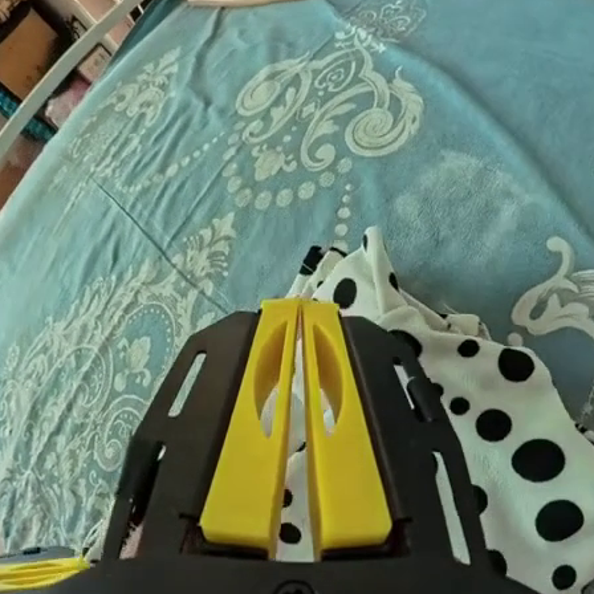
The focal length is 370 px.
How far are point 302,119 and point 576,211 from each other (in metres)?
0.33

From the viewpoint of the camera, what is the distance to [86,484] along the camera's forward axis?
1.208 ft

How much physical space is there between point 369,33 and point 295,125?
7.55 inches

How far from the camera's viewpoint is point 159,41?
2.481ft

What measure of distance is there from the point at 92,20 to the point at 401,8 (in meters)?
2.14

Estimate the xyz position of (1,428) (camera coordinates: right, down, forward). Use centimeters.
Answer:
(-48.7, 21.0, 47.4)

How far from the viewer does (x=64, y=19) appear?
1.79 m

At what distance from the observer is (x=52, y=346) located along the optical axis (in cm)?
48.8

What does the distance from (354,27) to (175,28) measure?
530 mm

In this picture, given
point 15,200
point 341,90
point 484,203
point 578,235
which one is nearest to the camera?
point 578,235

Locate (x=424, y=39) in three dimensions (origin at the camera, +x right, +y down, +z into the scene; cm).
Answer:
(16.8, -34.3, 41.3)

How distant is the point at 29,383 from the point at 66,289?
0.16m

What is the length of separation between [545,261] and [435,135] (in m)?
0.17

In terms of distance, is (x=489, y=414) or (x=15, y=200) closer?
(x=489, y=414)

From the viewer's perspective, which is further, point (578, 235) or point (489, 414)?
point (578, 235)

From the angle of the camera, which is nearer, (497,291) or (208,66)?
(497,291)

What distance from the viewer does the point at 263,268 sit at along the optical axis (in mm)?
383

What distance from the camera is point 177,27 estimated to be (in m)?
0.75

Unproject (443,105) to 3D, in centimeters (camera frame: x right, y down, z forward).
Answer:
(16.0, -21.2, 36.4)

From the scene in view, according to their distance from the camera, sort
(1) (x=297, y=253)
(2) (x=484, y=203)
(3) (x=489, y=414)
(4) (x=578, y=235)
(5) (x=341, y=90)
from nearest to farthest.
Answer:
(3) (x=489, y=414), (4) (x=578, y=235), (2) (x=484, y=203), (1) (x=297, y=253), (5) (x=341, y=90)

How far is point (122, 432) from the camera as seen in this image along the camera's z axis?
37.7cm

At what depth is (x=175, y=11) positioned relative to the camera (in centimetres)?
80.2

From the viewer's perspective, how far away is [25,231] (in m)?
0.68
